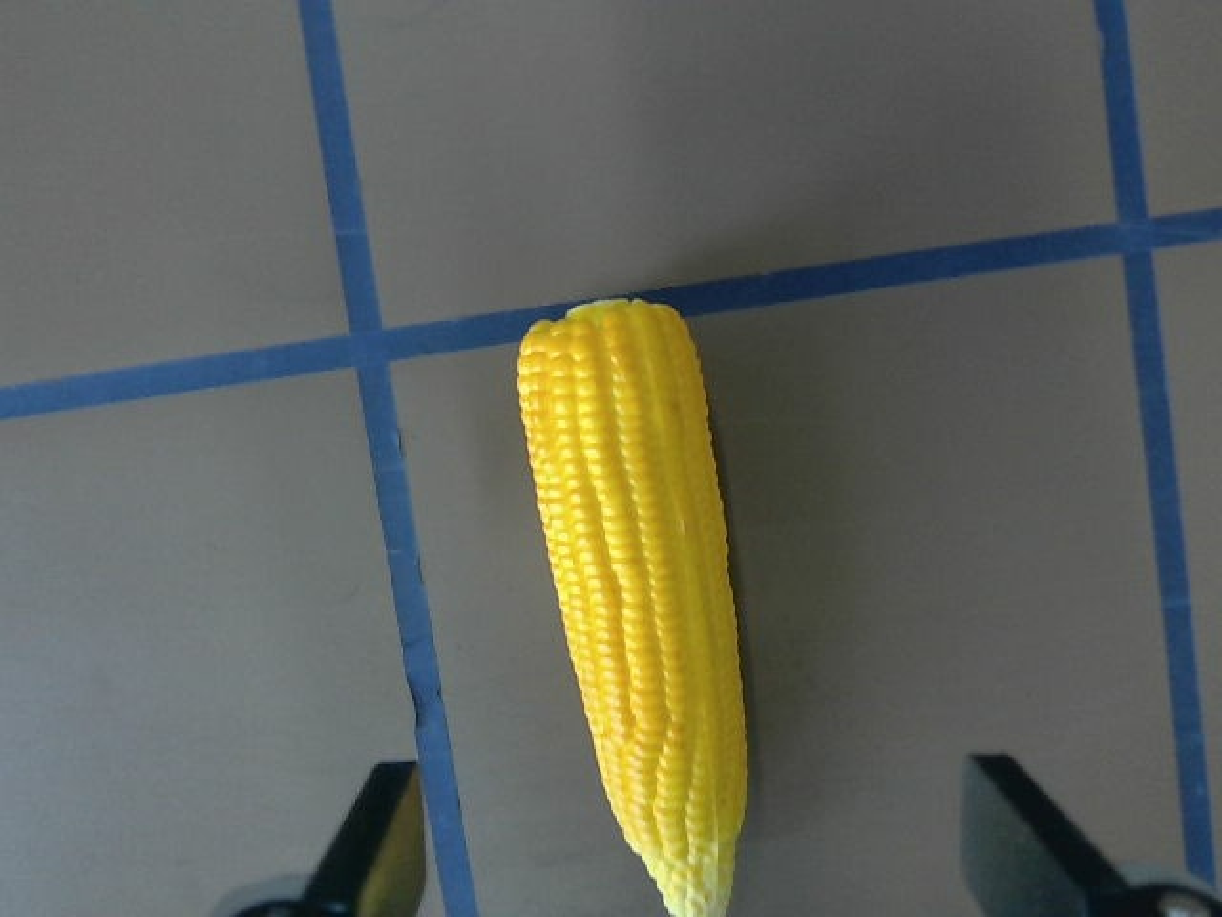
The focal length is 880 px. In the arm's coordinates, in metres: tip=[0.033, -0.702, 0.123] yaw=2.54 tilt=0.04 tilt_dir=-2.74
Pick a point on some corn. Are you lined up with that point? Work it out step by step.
Corn: at (608, 373)
Where the gripper would land: (656, 659)
Error right in the picture ≈ -0.012 m
Error up in the picture ≈ 0.076 m
Picture right, in the arm's axes = (cos(yaw), sin(yaw)) = (cos(2.54), sin(2.54)) = (-0.824, 0.566)
Picture up, in the arm's axes = (-sin(yaw), cos(yaw)) = (-0.566, -0.824)
Move = error right · picture right + error up · picture up = -0.012 · (-0.824, 0.566) + 0.076 · (-0.566, -0.824) = (-0.033, -0.069) m
Goal = tip + move = (0.033, -0.702) + (-0.033, -0.069) = (0.000, -0.771) m
Length of the move = √((-0.033)² + (-0.069)²) = 0.076 m
Lined up (within 0.02 m)? 0.076 ≥ 0.02, so no
